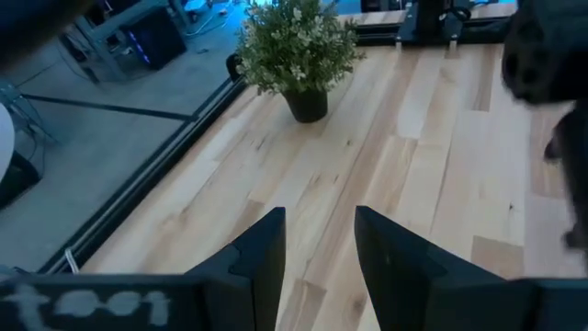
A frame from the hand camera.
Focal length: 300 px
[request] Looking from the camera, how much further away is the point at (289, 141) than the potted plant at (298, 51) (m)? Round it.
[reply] The additional distance from the camera to the point at (289, 141), beyond the potted plant at (298, 51), is 0.11 m.
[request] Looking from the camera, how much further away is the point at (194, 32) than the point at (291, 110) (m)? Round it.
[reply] The additional distance from the camera to the point at (194, 32), beyond the point at (291, 110), is 3.09 m.
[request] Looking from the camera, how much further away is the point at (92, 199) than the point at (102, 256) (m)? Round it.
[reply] The additional distance from the camera to the point at (92, 199), beyond the point at (102, 256), is 1.50 m.
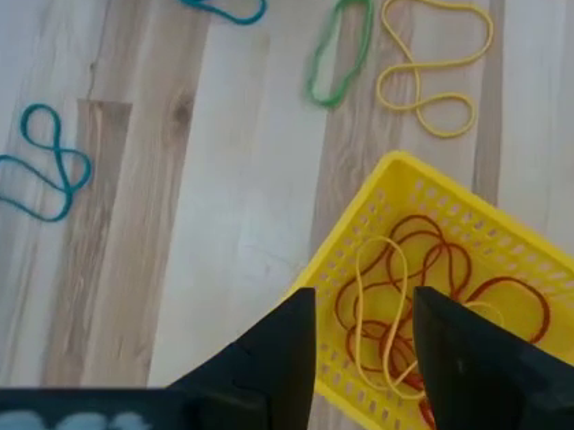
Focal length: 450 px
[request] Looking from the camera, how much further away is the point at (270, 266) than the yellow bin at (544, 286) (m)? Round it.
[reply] The additional distance from the camera to the point at (270, 266), beyond the yellow bin at (544, 286), is 0.05 m.
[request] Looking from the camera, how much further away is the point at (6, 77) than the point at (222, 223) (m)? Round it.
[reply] The additional distance from the camera to the point at (6, 77), beyond the point at (222, 223), is 0.05 m.
